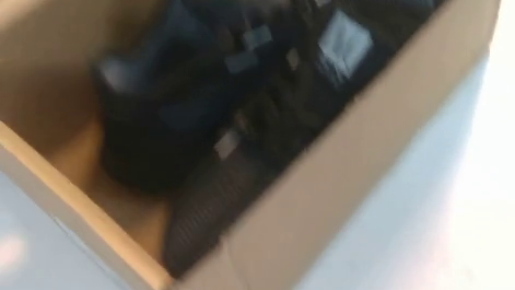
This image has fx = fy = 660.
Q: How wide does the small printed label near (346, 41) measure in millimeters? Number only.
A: 30
